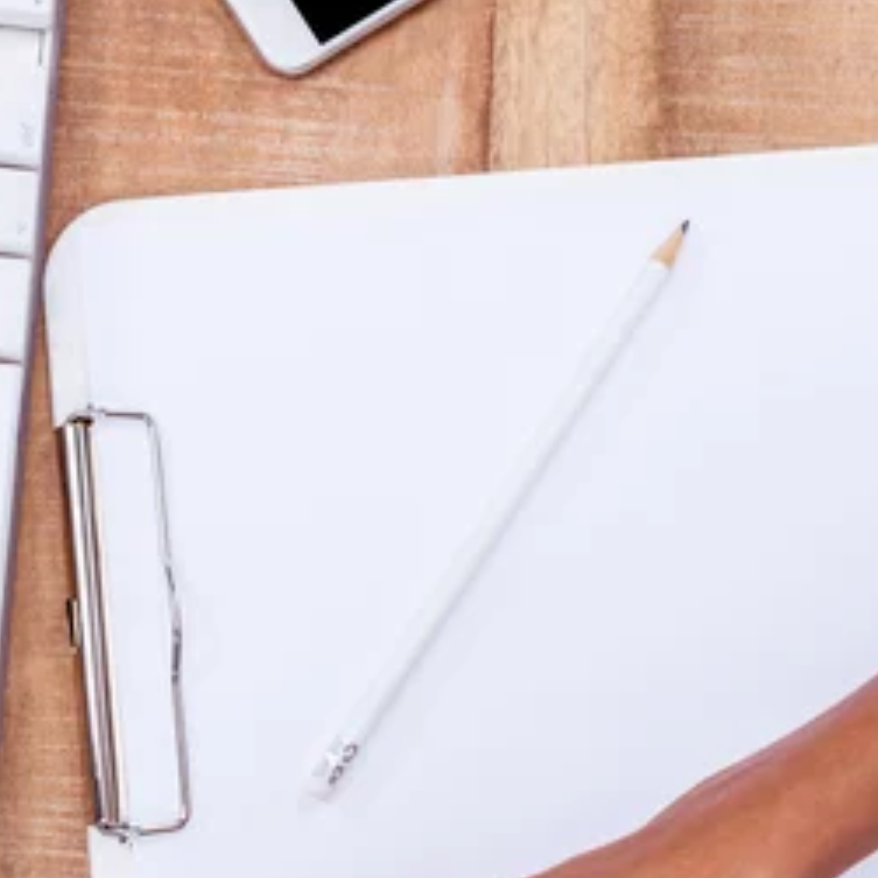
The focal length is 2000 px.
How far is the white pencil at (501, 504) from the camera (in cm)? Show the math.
Edges: (690, 223), (311, 799)
Actual span across the view: about 23.9 cm
Apparent span = sqrt((690 - 311)^2 + (799 - 223)^2) = 690 px
Depth = focal length * actual span / apparent span = 2000 * 23.9 / 690 = 69.3 cm
